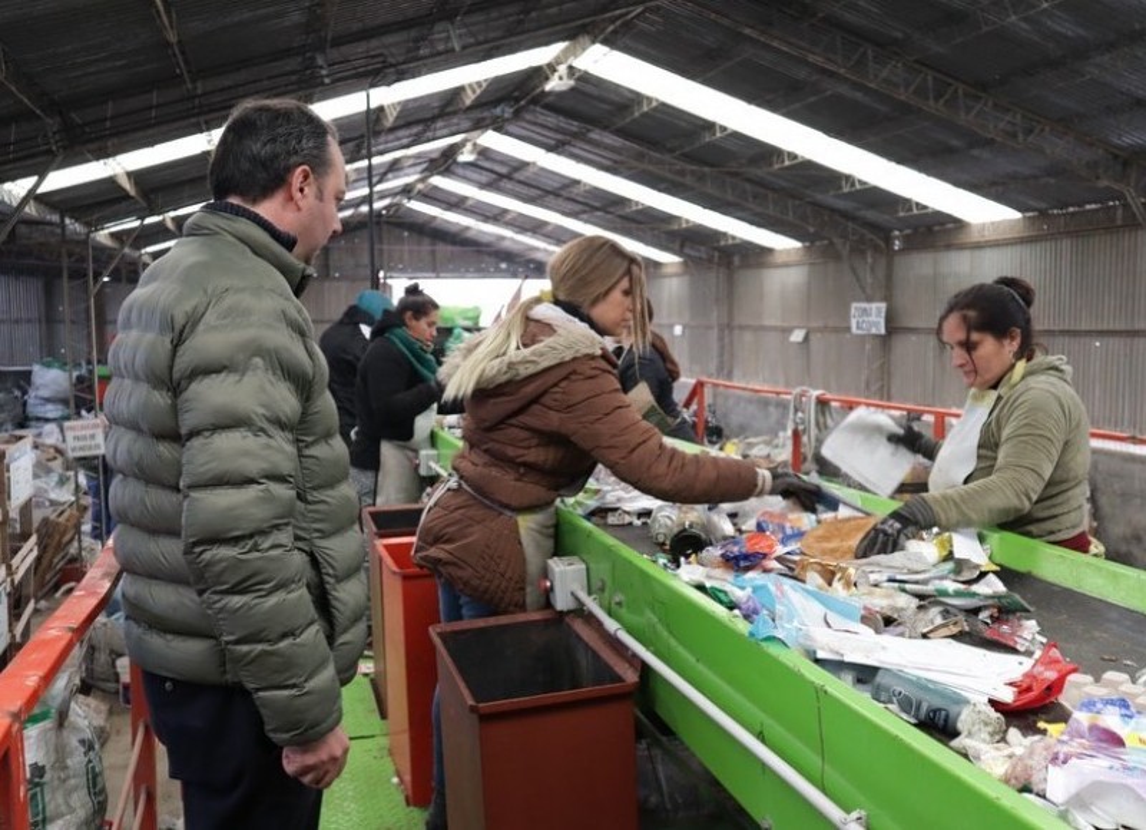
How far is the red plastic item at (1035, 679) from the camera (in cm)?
138.6
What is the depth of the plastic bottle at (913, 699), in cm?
132.7
